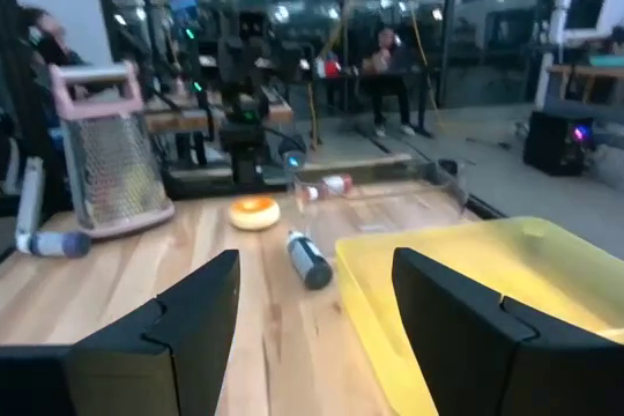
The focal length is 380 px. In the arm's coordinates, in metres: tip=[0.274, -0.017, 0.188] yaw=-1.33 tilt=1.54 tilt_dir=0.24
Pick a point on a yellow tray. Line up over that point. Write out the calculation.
Yellow tray: pixel (518, 254)
Spot straight below the gripper: below the image
Error right in the image ≈ 0.248 m
Error up in the image ≈ 0.301 m
Image right, in the arm's axes = (cos(yaw), sin(yaw)) = (cos(-1.33), sin(-1.33)) = (0.238, -0.971)
Image up, in the arm's axes = (-sin(yaw), cos(yaw)) = (0.971, 0.238)
Move = error right * image right + error up * image up = 0.248 * (0.238, -0.971) + 0.301 * (0.971, 0.238) = (0.351, -0.169) m
New position = tip + move = (0.274, -0.017) + (0.351, -0.169) = (0.625, -0.186) m
Length of the move = sqrt(0.351^2 + (-0.169)^2) = 0.390 m
Lined up before moving (within 0.02 m)? 0.390 >= 0.02, so no
